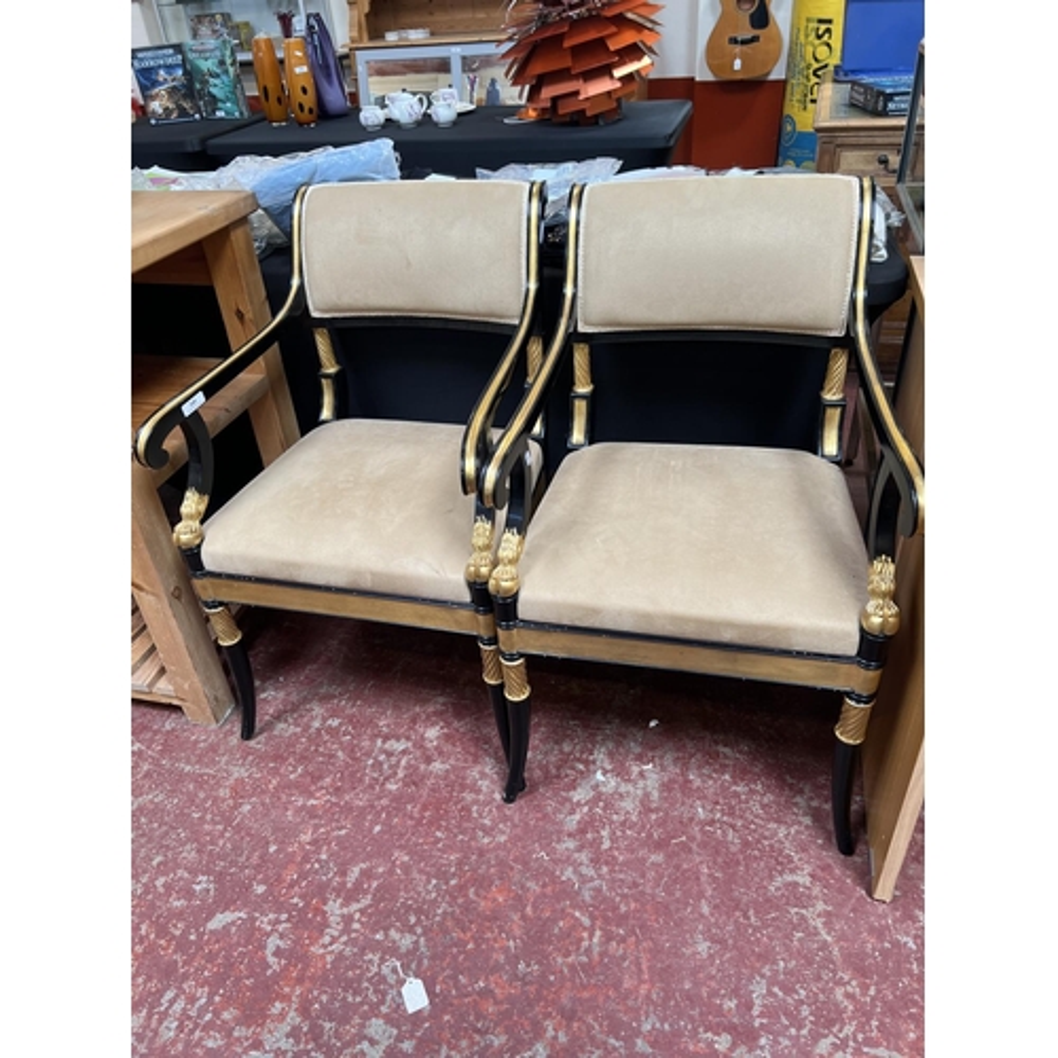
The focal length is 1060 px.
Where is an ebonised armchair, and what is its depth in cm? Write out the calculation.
Pixel: (712, 504)
Endpoints: (731, 180), (838, 841)
Size in pixels = sqrt((838 - 731)^2 + (841 - 180)^2) = 670 px
Physical size ≈ 100.3 cm
Depth = focal length * physical size / size in pixels = 1060 * 100.3 / 670 = 158.7 cm
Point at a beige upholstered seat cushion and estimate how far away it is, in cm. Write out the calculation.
Pixel: (697, 546)
Endpoints: (527, 538), (866, 559)
Size in pixels = sqrt((866 - 527)^2 + (559 - 538)^2) = 340 px
Physical size ≈ 48.5 cm
Depth = focal length * physical size / size in pixels = 1060 * 48.5 / 340 = 151.2 cm
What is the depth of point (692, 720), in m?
1.864
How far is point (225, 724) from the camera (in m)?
1.938
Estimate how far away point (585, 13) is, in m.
2.152
